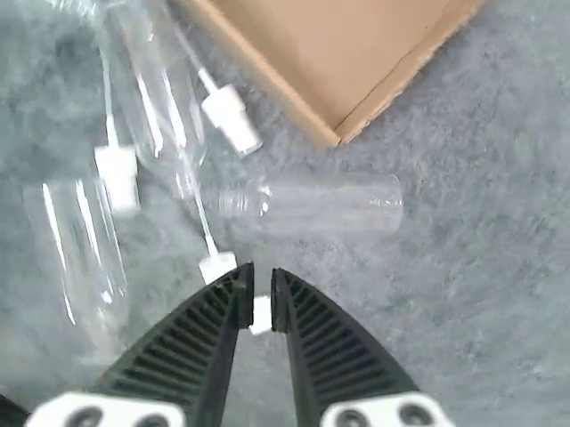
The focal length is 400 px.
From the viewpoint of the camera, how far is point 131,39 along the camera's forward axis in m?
0.260

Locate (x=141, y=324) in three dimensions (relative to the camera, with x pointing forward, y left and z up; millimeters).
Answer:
(267, 101, -73)

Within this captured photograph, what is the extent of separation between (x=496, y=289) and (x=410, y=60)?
0.576 feet

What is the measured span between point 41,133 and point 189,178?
0.312 feet

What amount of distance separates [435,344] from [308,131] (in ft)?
0.587

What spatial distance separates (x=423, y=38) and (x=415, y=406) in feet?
0.876

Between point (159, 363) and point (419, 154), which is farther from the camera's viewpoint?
point (419, 154)

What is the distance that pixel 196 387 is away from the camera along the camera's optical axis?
0.273 ft

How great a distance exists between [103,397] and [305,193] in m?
0.210

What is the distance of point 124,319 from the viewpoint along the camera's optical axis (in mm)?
265

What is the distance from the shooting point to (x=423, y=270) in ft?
0.948

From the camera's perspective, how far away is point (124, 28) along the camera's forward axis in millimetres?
260

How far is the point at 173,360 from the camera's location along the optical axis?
0.298 feet

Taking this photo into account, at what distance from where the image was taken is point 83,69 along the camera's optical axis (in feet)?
0.843

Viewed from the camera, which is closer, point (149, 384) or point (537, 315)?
point (149, 384)

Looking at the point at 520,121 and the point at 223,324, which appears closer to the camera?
the point at 223,324

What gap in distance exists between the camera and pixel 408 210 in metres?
0.286

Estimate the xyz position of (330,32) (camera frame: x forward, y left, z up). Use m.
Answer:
(0.274, -0.025, 0.124)

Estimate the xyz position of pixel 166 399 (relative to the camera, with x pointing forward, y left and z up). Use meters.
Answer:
(0.079, 0.025, -0.037)

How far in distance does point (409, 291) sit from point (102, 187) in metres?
0.220

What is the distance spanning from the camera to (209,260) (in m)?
0.270
